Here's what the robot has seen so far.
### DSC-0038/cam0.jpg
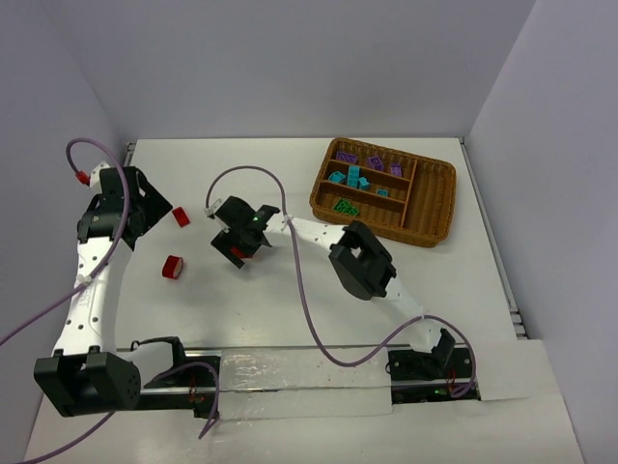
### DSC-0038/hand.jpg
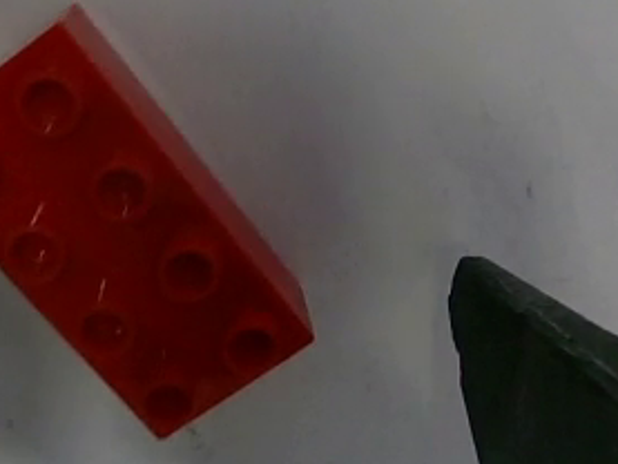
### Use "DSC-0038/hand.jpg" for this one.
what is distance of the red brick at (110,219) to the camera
The depth of the red brick at (110,219) is 12.6cm.

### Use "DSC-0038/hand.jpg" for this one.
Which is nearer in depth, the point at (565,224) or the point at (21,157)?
Of the point at (21,157) and the point at (565,224), the one nearer the lens is the point at (21,157).

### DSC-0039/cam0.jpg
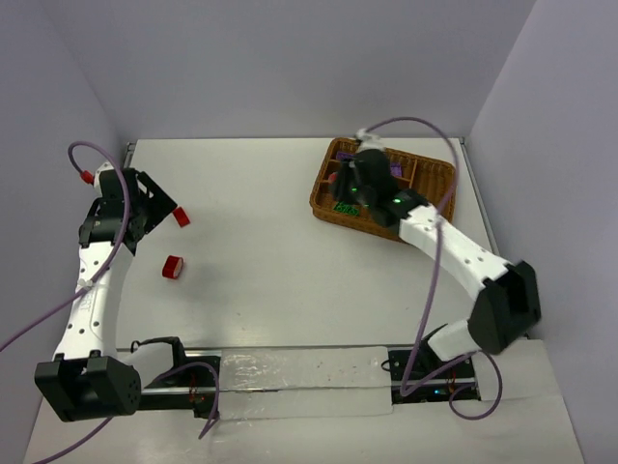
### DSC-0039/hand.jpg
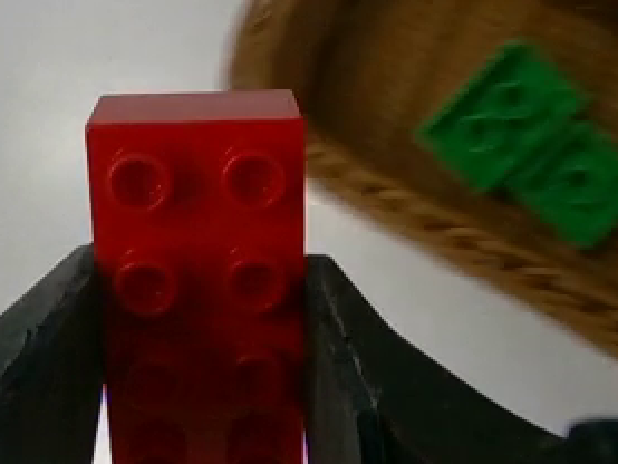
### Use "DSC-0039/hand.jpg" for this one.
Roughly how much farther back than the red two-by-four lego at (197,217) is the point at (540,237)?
With the red two-by-four lego at (197,217) set to zero depth, the point at (540,237) sits at 19.2cm.

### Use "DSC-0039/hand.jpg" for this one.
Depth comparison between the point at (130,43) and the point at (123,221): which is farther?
Of the pair the point at (130,43) and the point at (123,221), the one farther out is the point at (130,43).

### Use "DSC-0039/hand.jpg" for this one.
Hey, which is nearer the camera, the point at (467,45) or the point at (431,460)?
Comparing the point at (467,45) and the point at (431,460), the smaller distance from the camera belongs to the point at (431,460).

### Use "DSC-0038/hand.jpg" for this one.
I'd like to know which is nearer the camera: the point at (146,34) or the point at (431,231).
From the camera's viewpoint, the closer of the point at (146,34) and the point at (431,231) is the point at (146,34).

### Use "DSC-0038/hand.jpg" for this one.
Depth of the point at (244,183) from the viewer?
The z-distance from the camera to the point at (244,183) is 14.7cm.

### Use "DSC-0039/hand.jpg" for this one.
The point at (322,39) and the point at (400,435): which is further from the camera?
Between the point at (322,39) and the point at (400,435), the more distant from the lens is the point at (322,39).

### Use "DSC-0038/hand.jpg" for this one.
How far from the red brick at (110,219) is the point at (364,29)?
A straight line from the point at (364,29) to the red brick at (110,219) would be 5.0cm long.

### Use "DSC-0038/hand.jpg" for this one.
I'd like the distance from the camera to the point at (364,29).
Seen from the camera, the point at (364,29) lies at a depth of 13.9cm.

